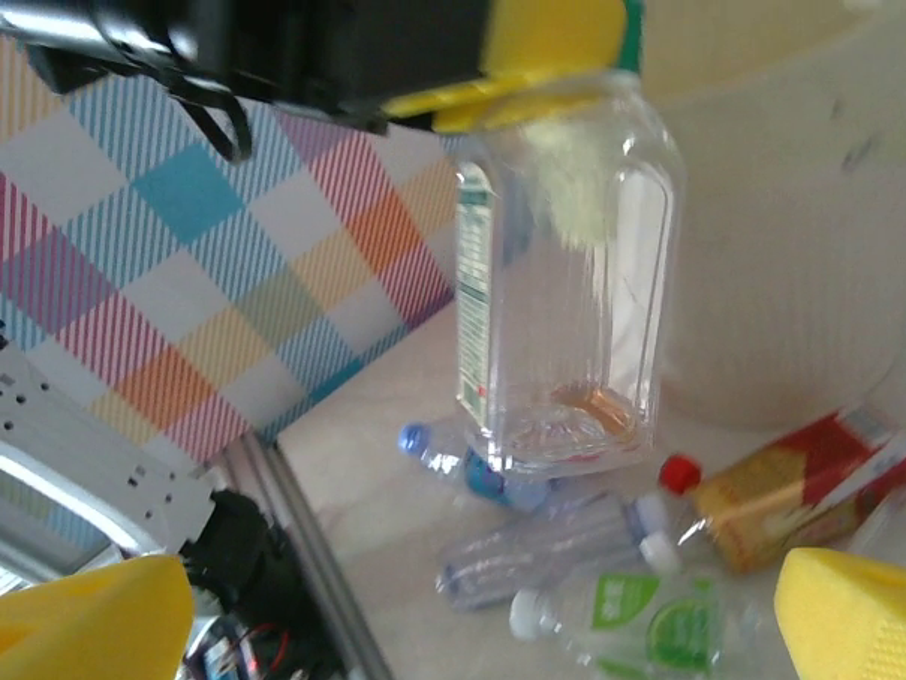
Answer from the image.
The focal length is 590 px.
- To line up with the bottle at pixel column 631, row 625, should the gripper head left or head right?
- Right.
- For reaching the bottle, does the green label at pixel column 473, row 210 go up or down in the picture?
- Down.
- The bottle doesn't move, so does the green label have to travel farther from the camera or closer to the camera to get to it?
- Farther.
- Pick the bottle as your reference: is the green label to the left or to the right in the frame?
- Left.
